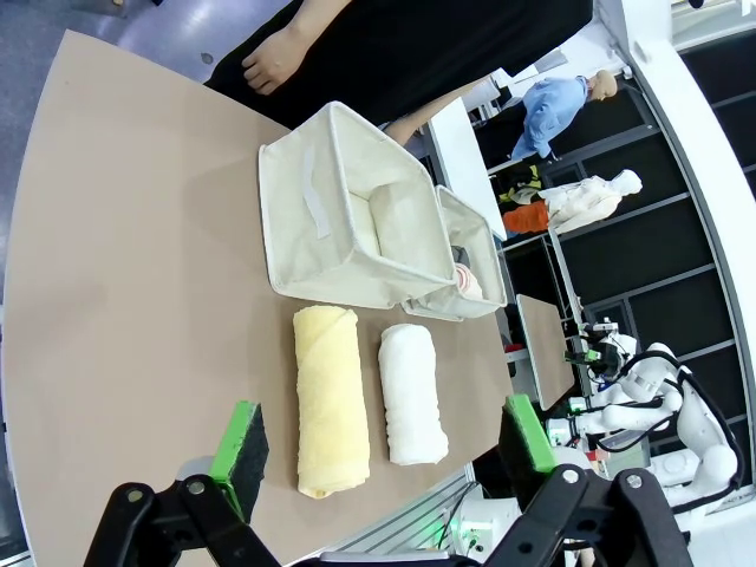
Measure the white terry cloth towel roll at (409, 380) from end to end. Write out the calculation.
Physical size: about 20.1 cm
Edge pixels: (403, 325), (420, 462)
Size in pixels = sqrt((420 - 403)^2 + (462 - 325)^2) = 138 px
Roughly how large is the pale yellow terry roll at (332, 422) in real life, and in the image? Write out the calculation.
Physical size: about 20.8 cm
Edge pixels: (329, 306), (334, 490)
Size in pixels = sqrt((334 - 329)^2 + (490 - 306)^2) = 184 px
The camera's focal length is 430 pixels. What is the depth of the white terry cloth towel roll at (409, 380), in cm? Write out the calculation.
Distance from the camera = focal length * physical size / size in pixels = 430 * 20.1 / 138 = 62.6 cm
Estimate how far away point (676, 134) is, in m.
3.16
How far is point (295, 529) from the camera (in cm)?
41.6
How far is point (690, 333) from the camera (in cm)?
328.3
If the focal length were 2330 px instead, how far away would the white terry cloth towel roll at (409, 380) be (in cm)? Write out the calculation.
Distance from the camera = focal length * physical size / size in pixels = 2330 * 20.1 / 138 = 339.4 cm
